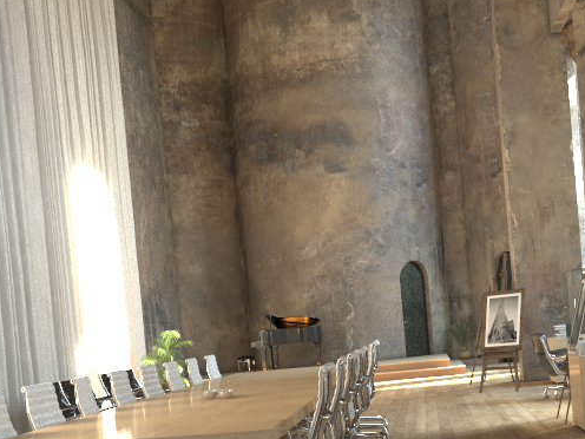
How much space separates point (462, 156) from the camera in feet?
85.7

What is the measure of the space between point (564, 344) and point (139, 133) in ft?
36.3

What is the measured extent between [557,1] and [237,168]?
1134 cm

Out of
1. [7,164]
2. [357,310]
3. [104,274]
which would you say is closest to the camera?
[7,164]

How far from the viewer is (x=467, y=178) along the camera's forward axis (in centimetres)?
2589

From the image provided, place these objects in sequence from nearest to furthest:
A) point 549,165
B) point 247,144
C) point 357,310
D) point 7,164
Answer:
point 7,164
point 549,165
point 357,310
point 247,144

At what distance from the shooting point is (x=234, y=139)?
88.1 ft

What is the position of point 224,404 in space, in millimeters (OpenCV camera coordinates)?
(-456, 1237, 6887)

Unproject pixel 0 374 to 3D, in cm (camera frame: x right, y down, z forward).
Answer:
(-393, 207, 1367)

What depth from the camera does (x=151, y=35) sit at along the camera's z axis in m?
25.6

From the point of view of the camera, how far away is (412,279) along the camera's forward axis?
2512cm

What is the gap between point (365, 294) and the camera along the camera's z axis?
24409 mm

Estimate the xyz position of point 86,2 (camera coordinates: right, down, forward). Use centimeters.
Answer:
(-383, -395, 1991)

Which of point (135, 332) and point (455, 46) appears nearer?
point (135, 332)

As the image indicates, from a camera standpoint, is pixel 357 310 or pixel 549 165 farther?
pixel 357 310

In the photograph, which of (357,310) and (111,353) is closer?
(111,353)

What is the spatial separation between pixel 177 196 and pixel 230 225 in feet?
5.48

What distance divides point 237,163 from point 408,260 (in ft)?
16.7

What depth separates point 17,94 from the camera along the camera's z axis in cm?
1570

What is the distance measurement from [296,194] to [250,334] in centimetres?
399

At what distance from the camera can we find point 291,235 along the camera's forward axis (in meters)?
24.9

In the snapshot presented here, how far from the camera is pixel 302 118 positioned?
25.0 m

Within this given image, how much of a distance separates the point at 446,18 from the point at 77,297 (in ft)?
44.4
